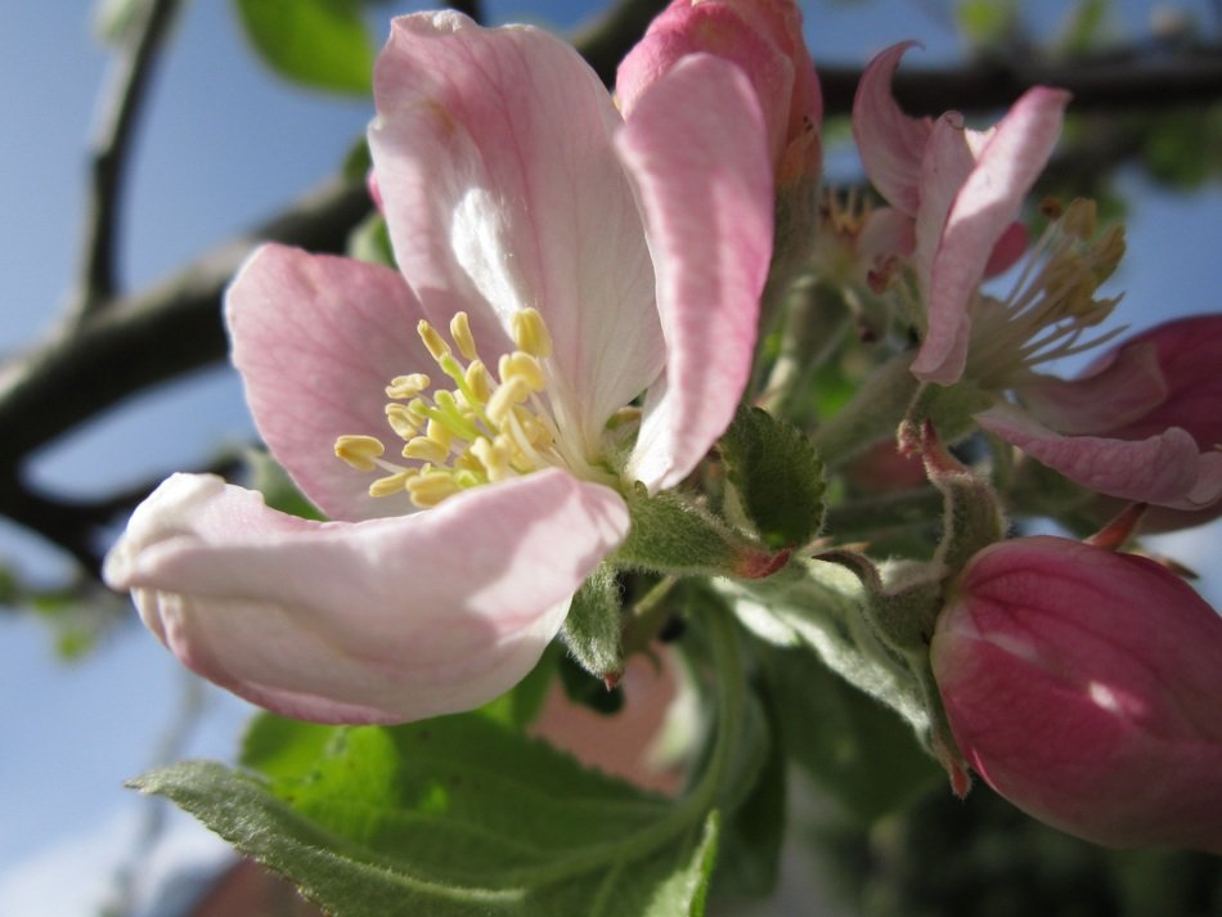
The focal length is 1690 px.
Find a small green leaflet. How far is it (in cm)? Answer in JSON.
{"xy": [775, 477], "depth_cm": 9.7}
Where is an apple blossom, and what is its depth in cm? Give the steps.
Location: (497, 435)
Edges: (250, 697), (697, 54)
Apparent size = sqrt((697 - 250)^2 + (697 - 54)^2) = 783 px
Real size: about 4.7 cm
Depth = focal length * real size / apparent size = 1690 * 4.7 / 783 = 10.1 cm
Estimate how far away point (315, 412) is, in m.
0.11
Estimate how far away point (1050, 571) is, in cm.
9.2
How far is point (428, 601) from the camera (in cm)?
8.5
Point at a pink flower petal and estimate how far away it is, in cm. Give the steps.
Location: (364, 594)
Edges: (113, 587), (623, 536)
Apparent size = sqrt((623 - 113)^2 + (587 - 536)^2) = 513 px
Real size: about 2.6 cm
Depth = focal length * real size / apparent size = 1690 * 2.6 / 513 = 8.6 cm
